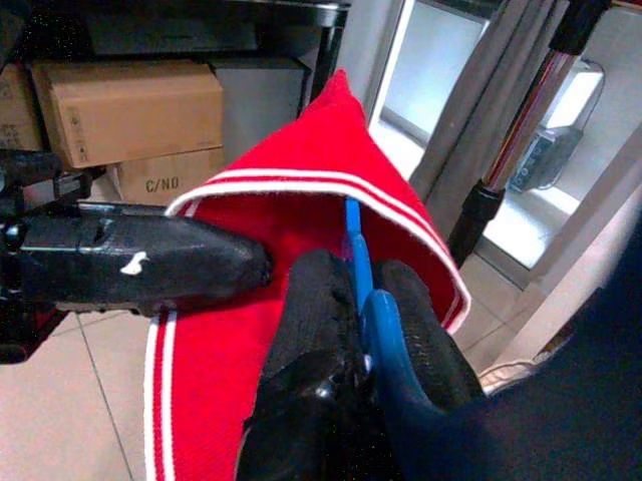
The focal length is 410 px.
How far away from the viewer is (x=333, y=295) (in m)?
0.07

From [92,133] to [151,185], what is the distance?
22.4 centimetres

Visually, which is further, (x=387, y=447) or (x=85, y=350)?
(x=85, y=350)

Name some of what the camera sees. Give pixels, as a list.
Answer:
- blue hanger (352, 255)

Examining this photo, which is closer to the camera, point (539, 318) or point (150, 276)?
point (150, 276)

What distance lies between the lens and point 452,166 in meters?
1.18

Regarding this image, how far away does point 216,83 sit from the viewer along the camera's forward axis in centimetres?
119.0

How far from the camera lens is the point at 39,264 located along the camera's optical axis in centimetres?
12.5

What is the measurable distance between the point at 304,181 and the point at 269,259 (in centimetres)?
3.8

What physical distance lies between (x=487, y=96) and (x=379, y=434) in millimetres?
1159

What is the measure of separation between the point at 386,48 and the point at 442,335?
1.59 metres

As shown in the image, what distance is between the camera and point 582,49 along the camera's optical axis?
1.036 feet

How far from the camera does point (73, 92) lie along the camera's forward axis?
3.373 ft

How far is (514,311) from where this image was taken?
121.7cm

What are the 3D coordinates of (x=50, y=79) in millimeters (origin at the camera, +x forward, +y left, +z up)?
(1052, 712, 401)

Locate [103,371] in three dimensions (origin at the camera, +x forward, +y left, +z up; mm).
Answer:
(907, 495, -311)

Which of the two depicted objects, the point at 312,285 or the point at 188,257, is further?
the point at 188,257

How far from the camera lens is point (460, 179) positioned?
3.808 feet
